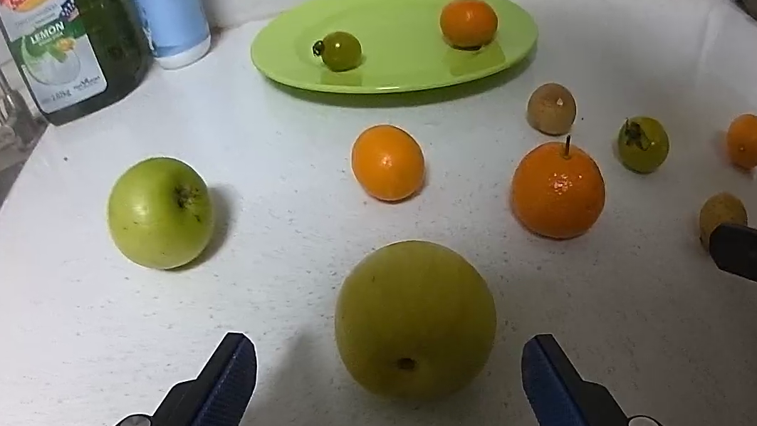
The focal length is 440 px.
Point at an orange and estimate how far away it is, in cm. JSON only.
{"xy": [387, 161], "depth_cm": 18.9}
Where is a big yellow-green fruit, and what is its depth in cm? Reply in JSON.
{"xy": [414, 321], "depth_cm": 11.4}
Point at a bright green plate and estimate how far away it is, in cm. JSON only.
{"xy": [394, 19], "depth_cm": 35.5}
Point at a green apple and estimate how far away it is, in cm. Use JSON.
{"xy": [162, 219], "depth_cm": 16.2}
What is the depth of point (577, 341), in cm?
14.8
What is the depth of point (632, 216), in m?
0.19
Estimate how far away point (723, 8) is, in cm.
42.4
